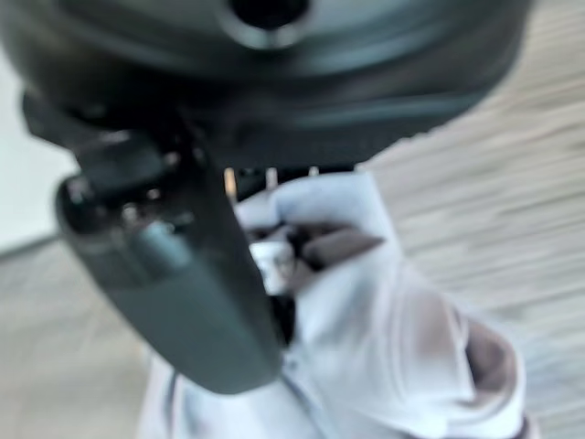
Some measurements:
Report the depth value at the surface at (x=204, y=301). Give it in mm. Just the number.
67
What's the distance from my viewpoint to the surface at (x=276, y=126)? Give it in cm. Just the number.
6.0
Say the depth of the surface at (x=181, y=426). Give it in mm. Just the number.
103
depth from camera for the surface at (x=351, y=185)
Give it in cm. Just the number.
11.0
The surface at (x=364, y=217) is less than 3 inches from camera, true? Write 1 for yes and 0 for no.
0
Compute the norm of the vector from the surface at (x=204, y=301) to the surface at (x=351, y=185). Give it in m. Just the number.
0.071
